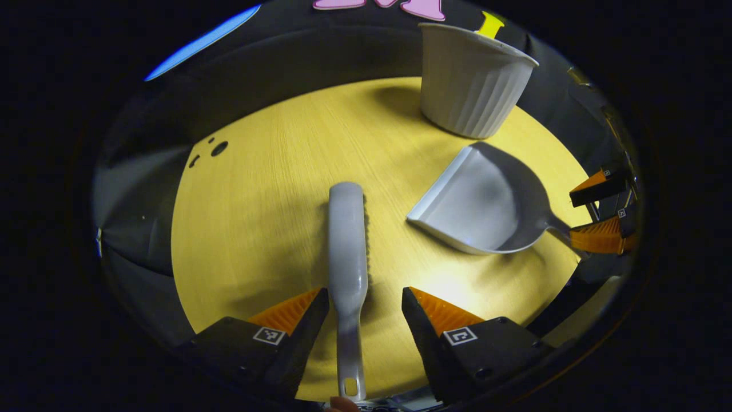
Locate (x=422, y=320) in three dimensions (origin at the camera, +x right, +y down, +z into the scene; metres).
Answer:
(0.035, 0.077, 0.090)

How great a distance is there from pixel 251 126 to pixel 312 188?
0.904 feet

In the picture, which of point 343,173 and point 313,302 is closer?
point 313,302

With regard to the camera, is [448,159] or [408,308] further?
[448,159]

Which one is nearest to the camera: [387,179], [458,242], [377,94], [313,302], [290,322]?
[290,322]

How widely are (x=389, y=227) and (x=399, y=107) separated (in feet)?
0.991

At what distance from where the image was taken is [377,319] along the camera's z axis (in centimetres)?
17.4

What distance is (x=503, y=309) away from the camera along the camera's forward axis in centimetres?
16.5

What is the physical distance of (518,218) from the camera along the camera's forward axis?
0.223 m

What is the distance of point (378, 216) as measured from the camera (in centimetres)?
22.9

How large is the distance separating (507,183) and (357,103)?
14.06 inches

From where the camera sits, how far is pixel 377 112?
0.323 m

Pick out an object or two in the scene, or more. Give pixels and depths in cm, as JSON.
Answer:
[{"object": "broom", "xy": [347, 240], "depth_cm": 17.5}]

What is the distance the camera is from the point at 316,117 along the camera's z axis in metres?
0.320

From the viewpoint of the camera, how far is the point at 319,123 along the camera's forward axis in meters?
0.312

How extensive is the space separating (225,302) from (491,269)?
0.376 metres

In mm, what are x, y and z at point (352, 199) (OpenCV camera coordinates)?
(-14, -14, 196)

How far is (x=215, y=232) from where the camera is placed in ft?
0.709
